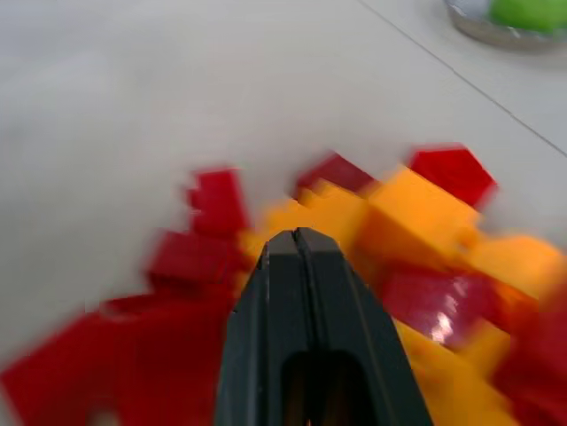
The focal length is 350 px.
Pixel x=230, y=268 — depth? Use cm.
Pixel x=230, y=268 sits about 12.0cm away.
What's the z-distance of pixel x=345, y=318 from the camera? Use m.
Roughly 0.061m from the viewpoint.
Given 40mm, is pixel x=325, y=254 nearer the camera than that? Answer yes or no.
no
